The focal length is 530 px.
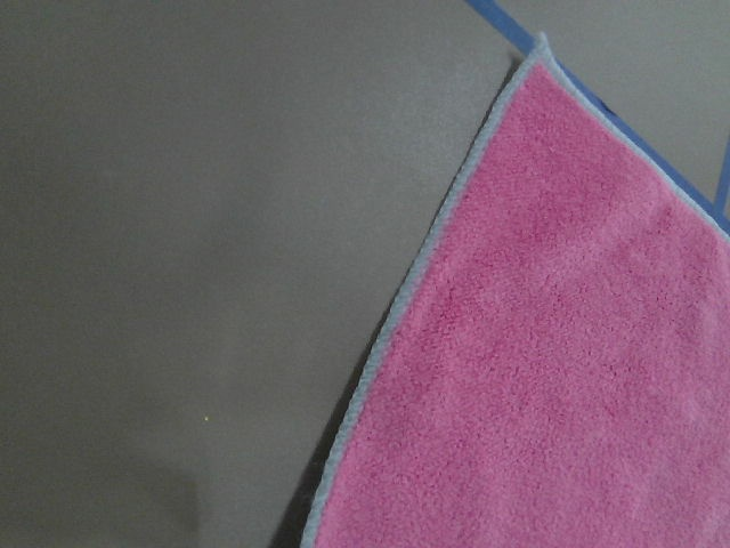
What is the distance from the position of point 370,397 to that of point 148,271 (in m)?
0.09

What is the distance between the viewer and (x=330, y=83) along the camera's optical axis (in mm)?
189

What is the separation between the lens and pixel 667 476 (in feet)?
0.82

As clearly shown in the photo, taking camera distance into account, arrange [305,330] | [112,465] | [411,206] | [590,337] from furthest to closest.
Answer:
[590,337] > [411,206] > [305,330] > [112,465]

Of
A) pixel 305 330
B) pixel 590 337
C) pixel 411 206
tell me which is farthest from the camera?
pixel 590 337

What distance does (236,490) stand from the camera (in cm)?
16.8

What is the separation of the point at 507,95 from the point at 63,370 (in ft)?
0.63

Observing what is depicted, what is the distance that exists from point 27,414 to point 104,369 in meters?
0.02

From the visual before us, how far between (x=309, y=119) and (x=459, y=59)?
0.238ft

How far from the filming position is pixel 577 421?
22.7 centimetres

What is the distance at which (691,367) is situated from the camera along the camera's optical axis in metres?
0.27

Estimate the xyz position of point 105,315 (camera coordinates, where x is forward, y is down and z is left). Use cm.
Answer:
(15.4, 1.1, 7.5)

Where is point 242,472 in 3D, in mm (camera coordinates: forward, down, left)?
(169, 62, 39)

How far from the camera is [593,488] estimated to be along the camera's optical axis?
0.23 metres

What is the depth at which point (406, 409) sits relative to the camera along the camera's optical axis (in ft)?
0.63

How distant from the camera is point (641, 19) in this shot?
267 mm

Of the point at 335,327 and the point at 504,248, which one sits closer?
the point at 335,327

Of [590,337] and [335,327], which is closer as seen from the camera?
[335,327]

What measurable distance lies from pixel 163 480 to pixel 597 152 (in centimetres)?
22.3

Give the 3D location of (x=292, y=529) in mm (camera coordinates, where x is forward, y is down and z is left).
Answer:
(175, 84, 24)

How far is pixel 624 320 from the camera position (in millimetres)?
245

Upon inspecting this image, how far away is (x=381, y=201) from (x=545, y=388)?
0.10 m

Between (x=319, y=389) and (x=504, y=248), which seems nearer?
(x=319, y=389)
